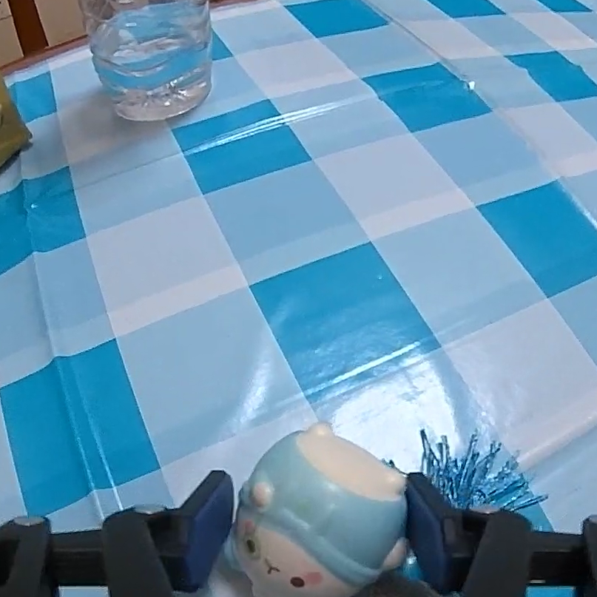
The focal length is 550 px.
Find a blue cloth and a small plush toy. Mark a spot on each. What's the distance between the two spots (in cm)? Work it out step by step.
Blue cloth: pixel (507, 208), depth ≈ 24.5 cm
Small plush toy: pixel (322, 509), depth ≈ 13.2 cm
Gap in the image plane ≈ 13.9 cm
Depth gap = 24.5 − 13.2 = 11.3 cm
Distance = √(gap in the image plane² + depth gap²) = √(13.9² + 11.3²) = 17.9 cm
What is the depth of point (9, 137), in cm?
24.1
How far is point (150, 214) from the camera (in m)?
0.234
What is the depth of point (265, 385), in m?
0.197
